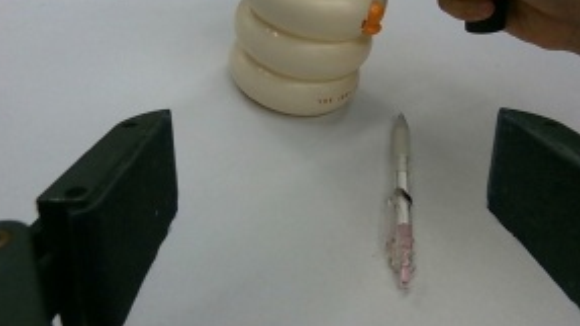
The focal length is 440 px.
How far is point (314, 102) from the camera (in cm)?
30.6
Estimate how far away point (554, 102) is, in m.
0.425
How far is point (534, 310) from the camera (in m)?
0.237
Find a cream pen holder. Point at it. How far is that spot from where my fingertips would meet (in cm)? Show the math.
Where the fingertips would meet: at (338, 128), depth ≈ 11.2 cm
Cream pen holder: at (306, 25), depth ≈ 27.1 cm
Forward = object depth − fingertip depth = 27.1 − 11.2 = 15.9 cm
Right of the fingertips ≈ -0.5 cm
Down from the fingertips ≈ -5.4 cm
Distance = √(forward² + right² + down²) = √(15.9² + (-0.5)² + (-5.4)²) = 16.8 cm
